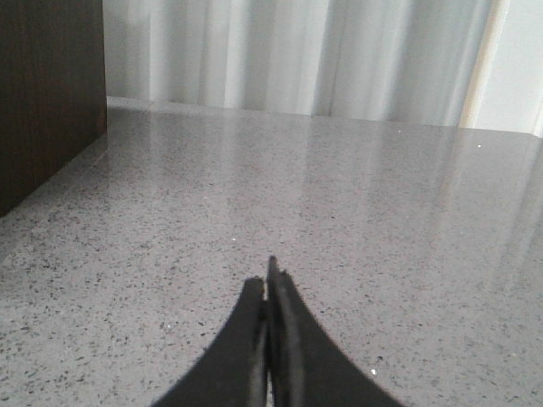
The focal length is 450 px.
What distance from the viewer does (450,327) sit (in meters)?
0.278

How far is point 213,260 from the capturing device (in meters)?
0.316

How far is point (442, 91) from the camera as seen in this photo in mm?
766

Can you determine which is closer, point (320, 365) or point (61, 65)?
point (320, 365)

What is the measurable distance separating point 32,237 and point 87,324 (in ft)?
0.359

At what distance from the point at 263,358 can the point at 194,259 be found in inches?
9.37

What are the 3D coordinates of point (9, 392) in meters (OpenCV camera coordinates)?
(-0.117, 0.084, 0.201)

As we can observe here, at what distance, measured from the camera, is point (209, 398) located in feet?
0.217

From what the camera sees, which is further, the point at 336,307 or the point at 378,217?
the point at 378,217

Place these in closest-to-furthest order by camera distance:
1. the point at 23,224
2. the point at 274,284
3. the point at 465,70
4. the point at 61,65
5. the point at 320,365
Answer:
the point at 320,365 < the point at 274,284 < the point at 23,224 < the point at 61,65 < the point at 465,70

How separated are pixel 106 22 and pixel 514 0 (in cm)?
63.9

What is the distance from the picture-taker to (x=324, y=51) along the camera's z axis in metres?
0.730

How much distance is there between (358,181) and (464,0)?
411 mm

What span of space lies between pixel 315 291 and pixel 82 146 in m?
0.325

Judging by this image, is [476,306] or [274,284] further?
[476,306]

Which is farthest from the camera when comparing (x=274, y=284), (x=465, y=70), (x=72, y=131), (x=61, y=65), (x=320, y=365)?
(x=465, y=70)

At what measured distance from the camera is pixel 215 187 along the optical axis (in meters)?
0.438

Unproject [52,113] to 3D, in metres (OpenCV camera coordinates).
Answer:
(-0.198, -0.081, 0.400)

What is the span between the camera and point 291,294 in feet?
0.333

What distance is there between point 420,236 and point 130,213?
245mm

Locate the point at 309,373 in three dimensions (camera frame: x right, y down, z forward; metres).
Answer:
(0.006, 0.027, 0.072)

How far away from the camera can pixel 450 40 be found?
2.386ft

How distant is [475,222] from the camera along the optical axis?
0.427m
